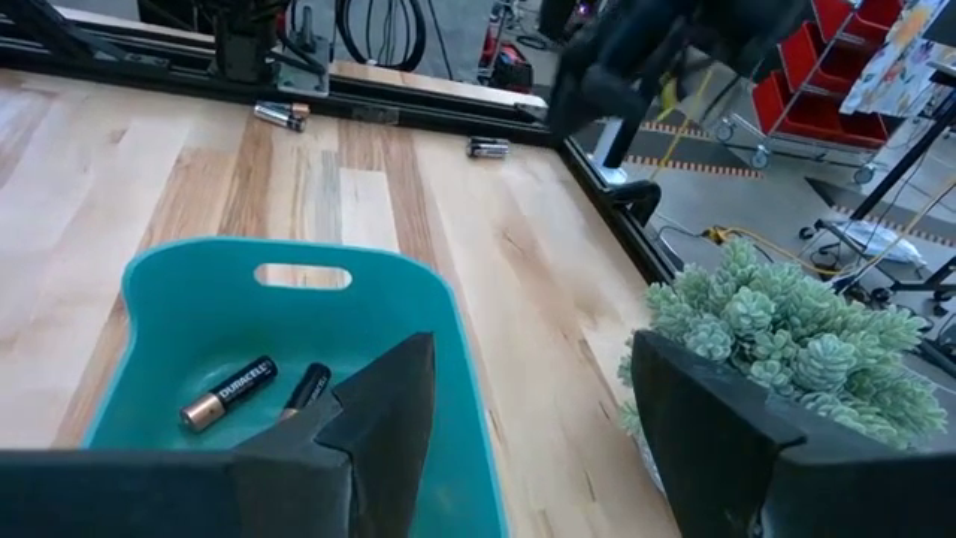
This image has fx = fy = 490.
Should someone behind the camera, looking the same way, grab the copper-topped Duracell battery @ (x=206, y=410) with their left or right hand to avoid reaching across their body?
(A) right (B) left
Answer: B
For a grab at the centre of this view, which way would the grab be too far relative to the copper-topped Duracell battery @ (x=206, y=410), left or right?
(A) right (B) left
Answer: A
